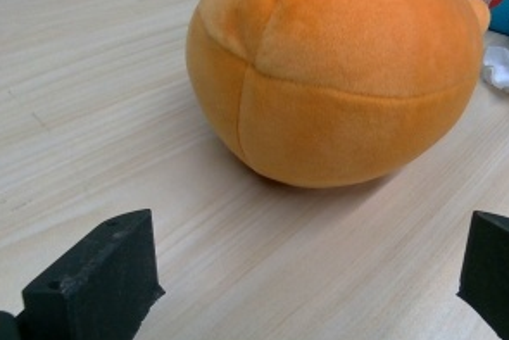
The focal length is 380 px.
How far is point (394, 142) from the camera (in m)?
0.13
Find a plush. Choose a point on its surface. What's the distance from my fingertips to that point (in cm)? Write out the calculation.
Where the fingertips would meet: at (307, 228), depth ≈ 11.4 cm
Plush: at (333, 81), depth ≈ 11.6 cm
Forward = object depth − fingertip depth = 11.6 − 11.4 = 0.2 cm
Right of the fingertips ≈ 0.8 cm
Down from the fingertips ≈ -4.5 cm
Total distance = √(forward² + right² + down²) = √(0.2² + 0.8² + (-4.5)²) = 4.6 cm
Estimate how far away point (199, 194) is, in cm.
18.0
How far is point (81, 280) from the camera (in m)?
0.07
